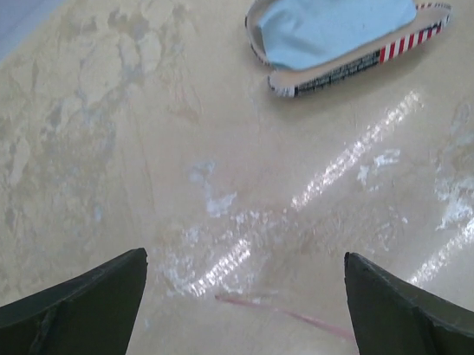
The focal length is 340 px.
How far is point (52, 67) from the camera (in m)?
0.356
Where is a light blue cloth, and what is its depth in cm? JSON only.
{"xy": [308, 29], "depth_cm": 30.5}
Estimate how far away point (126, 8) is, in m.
0.351
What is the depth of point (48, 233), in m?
0.341
